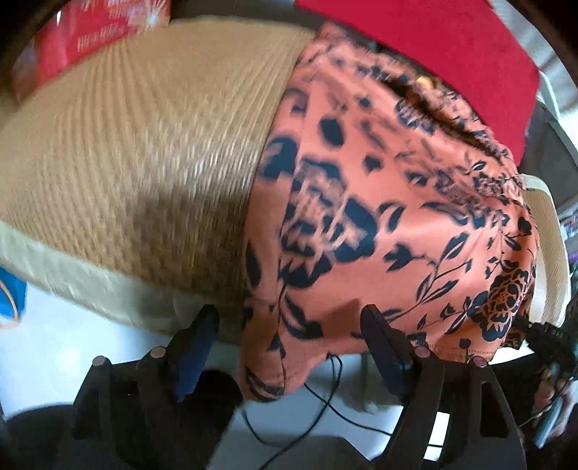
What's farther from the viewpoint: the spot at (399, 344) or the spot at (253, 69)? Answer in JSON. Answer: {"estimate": "spot at (253, 69)"}
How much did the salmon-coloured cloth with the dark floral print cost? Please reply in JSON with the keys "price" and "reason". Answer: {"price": null, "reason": "The photo can't show what the cloth cost, and no price tag is visible."}
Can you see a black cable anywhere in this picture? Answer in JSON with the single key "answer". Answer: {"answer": "yes"}
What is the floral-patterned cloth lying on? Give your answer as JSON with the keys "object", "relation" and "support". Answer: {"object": "floral-patterned cloth", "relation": "on", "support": "tan woven-textured surface with a pale border"}
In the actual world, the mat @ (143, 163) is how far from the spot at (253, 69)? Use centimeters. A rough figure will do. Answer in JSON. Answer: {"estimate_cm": 11}
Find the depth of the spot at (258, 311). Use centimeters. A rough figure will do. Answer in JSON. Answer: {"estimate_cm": 9}
